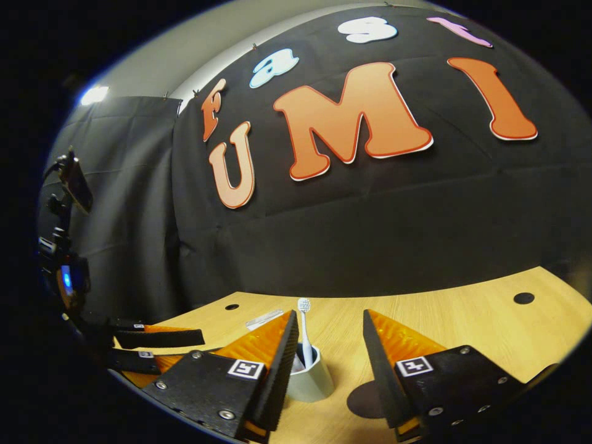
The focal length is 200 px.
Using depth, how far is the spot at x=173, y=163 from the spot at x=473, y=319, in metres? Round it. -> Approx. 1.31 metres
Using depth, how far is the spot at x=415, y=337 from the spot at x=372, y=187, in metres? Round it. -> Approx. 0.38 metres
Using depth, how far is the spot at x=218, y=105 from the spot at x=345, y=92, in metres? Round it. -> Approx. 0.63 metres
Which one is deeper in the image, the spot at x=473, y=319 or the spot at x=173, y=163? -> The spot at x=173, y=163
